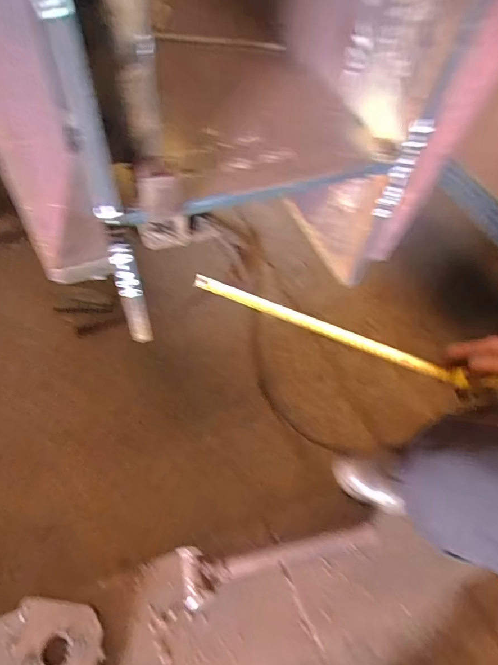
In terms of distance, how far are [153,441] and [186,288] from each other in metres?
0.573

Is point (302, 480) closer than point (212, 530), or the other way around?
point (212, 530)

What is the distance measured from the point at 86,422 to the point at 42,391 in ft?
0.676

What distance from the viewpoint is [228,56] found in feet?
2.367

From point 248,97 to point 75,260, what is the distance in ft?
1.750

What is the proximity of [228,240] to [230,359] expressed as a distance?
516 mm

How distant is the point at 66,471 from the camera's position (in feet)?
3.555

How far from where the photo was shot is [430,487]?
0.348 metres

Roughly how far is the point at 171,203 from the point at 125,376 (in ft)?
3.137

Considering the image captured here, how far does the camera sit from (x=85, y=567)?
90.5 cm

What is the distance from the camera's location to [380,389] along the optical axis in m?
1.318

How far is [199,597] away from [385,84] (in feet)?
2.484

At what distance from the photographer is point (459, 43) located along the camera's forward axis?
17.15 inches

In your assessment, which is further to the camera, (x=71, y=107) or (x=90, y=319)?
(x=90, y=319)

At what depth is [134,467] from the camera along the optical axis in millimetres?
1097

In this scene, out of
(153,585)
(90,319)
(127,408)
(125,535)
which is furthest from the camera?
(90,319)

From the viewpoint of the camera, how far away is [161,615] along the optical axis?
60.5 cm

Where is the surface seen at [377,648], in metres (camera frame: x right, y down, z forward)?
(0.303, 0.754, 0.951)

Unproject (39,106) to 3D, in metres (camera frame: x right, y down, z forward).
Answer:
(-0.226, -0.242, 0.417)

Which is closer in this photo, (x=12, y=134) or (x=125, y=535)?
(x=12, y=134)

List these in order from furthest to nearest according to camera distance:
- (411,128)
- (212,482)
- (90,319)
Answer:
(90,319), (212,482), (411,128)

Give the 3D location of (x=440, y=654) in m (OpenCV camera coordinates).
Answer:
(0.446, 0.758, 0.953)

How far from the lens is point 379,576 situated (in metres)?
0.682
